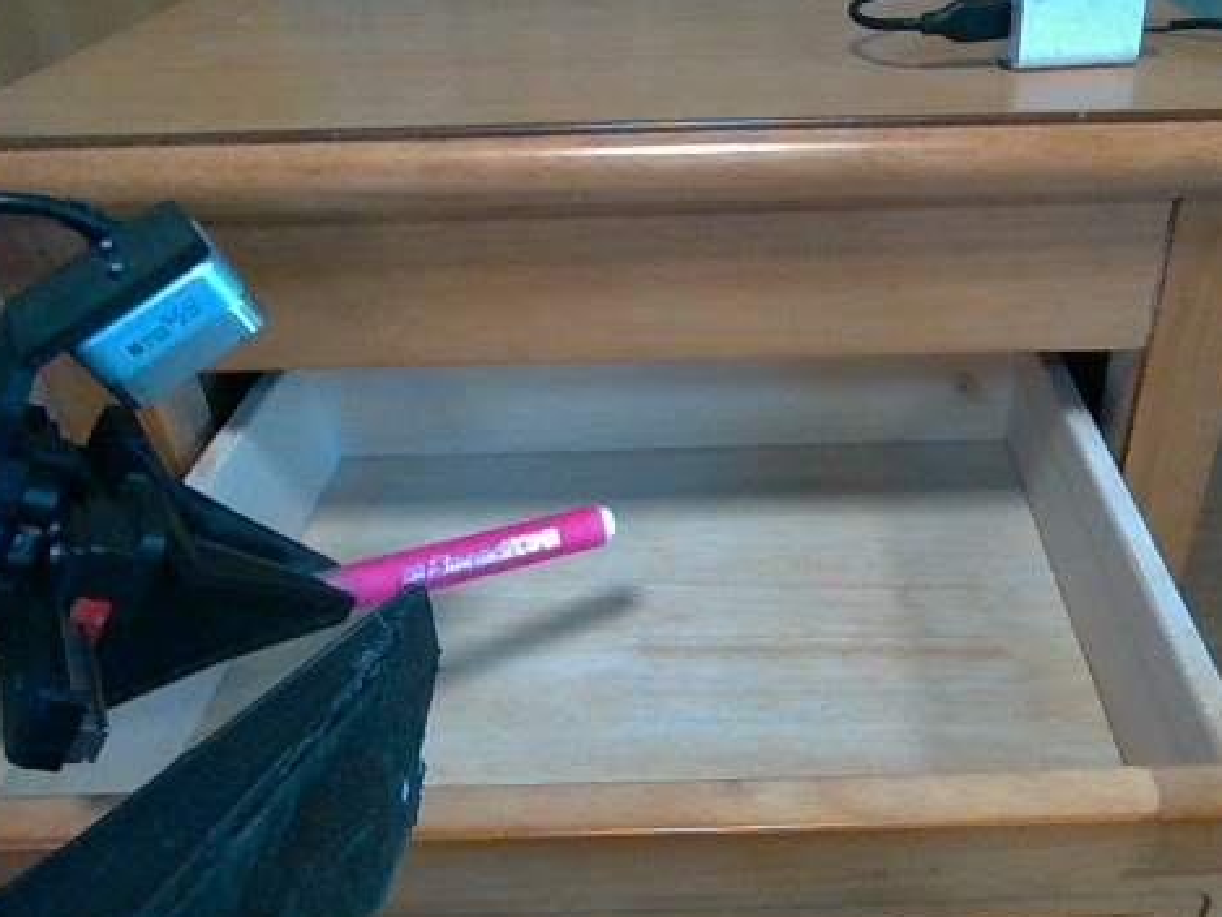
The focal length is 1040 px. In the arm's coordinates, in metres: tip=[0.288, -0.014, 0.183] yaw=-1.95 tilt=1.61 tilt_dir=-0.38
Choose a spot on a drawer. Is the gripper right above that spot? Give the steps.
Drawer: pixel (710, 798)
Spot straight below the gripper: below the image
Offset right in the image ≈ -0.024 m
Offset up in the image ≈ 0.082 m
Image right, in the arm's axes = (cos(yaw), sin(yaw)) = (cos(-1.95), sin(-1.95)) = (-0.370, -0.929)
Image up, in the arm's axes = (-sin(yaw), cos(yaw)) = (0.929, -0.370)
Move = offset right × image right + offset up × image up = -0.024 × (-0.370, -0.929) + 0.082 × (0.929, -0.370) = (0.085, -0.008) m
New position = tip + move = (0.288, -0.014) + (0.085, -0.008) = (0.373, -0.022) m
Distance to move = √(0.085² + (-0.008)²) = 0.085 m
Lined up (within 0.02 m)? 0.085 ≥ 0.02, so no
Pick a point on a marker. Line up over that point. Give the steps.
Marker: pixel (475, 558)
Spot straight below the gripper: below the image
Offset right in the image ≈ -0.111 m
Offset up in the image ≈ 0.203 m
Image right, in the arm's axes = (cos(yaw), sin(yaw)) = (cos(-1.95), sin(-1.95)) = (-0.370, -0.929)
Image up, in the arm's axes = (-sin(yaw), cos(yaw)) = (0.929, -0.370)
Move = offset right × image right + offset up × image up = -0.111 × (-0.370, -0.929) + 0.203 × (0.929, -0.370) = (0.230, 0.028) m
New position = tip + move = (0.288, -0.014) + (0.230, 0.028) = (0.518, 0.014) m
Distance to move = √(0.230² + 0.028²) = 0.232 m
Lined up already (within 0.02 m)? 0.232 ≥ 0.02, so no
